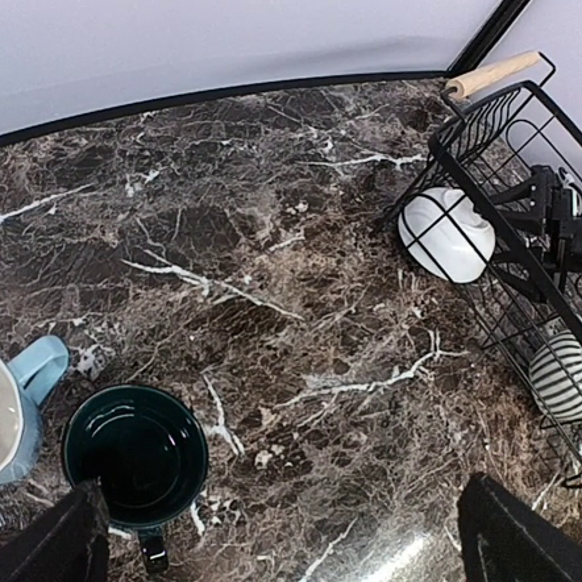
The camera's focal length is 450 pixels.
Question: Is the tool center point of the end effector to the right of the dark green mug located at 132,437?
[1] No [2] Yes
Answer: 2

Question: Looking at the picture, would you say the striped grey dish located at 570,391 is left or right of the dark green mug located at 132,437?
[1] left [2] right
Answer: 2

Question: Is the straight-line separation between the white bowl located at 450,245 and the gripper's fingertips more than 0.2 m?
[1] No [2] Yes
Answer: 2

